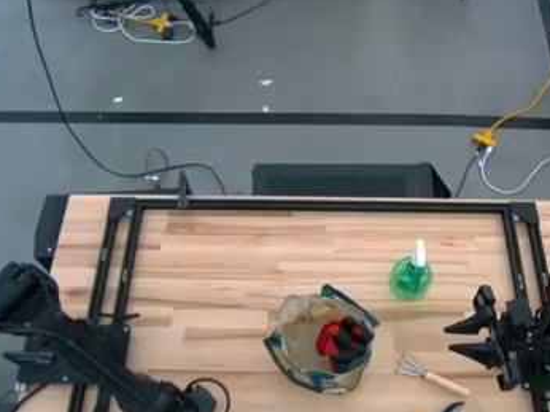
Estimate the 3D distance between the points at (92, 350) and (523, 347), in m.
0.668
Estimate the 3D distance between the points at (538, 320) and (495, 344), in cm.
9.6
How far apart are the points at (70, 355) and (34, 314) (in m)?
0.116
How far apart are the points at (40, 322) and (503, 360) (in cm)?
68.5
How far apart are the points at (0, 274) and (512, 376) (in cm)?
75.0
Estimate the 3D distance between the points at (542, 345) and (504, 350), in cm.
7.4
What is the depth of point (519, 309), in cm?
79.9
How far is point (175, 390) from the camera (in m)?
0.751
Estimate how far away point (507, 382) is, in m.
0.797
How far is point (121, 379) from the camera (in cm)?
69.8
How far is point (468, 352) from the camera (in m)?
0.842
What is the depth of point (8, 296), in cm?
66.4
